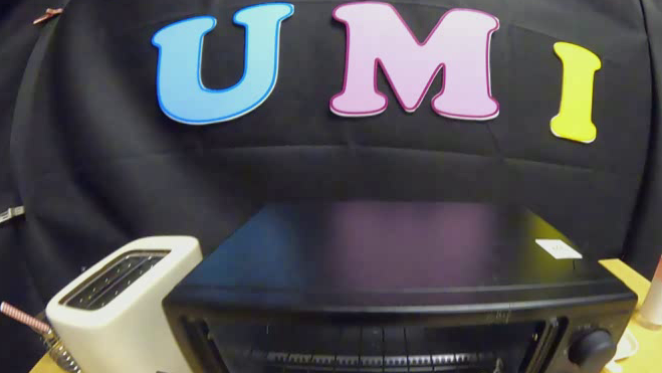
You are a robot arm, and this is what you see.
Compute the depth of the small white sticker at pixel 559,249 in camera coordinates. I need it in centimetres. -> 22.0 cm, roughly.
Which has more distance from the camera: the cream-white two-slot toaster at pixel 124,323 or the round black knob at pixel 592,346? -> the cream-white two-slot toaster
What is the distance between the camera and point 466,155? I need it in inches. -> About 26.5 in from the camera.
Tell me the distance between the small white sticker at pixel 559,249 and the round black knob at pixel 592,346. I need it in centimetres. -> My estimate is 10.2 cm.
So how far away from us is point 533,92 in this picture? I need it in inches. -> Somewhere near 25.5 in.
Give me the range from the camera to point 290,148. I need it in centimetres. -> It's about 66.8 cm away.
